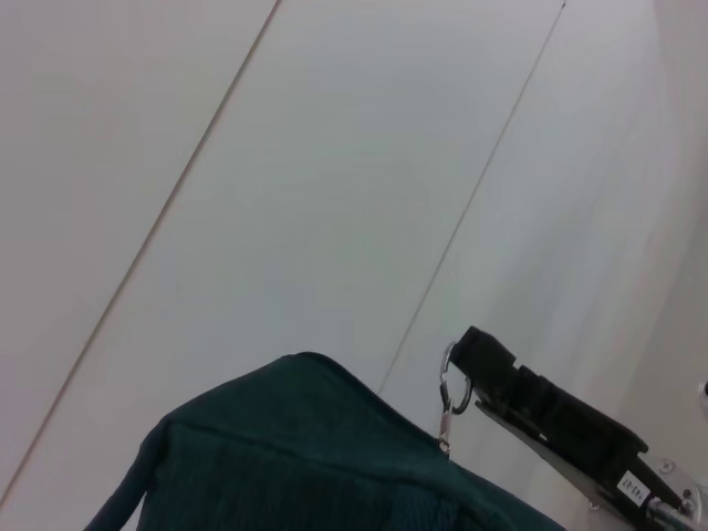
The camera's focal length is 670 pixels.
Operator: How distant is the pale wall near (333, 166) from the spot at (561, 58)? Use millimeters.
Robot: approx. 407 mm
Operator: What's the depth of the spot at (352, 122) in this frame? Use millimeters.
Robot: approx. 571 mm
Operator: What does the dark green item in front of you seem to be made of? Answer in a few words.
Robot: Woven or knitted fabric
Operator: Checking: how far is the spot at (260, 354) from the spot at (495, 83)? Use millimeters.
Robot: approx. 390 mm
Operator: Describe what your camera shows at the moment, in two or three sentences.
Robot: A dark green fabric item with a zipper along its edge is at the bottom of the view, and a metal clip is attached to the zipper. A black gripper-like part with a small white label reaches in from the lower right. Behind them are plain, pale panels with thin slanted seams between them.
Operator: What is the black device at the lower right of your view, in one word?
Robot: Gripper
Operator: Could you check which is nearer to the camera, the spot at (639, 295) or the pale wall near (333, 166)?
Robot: the pale wall near (333, 166)
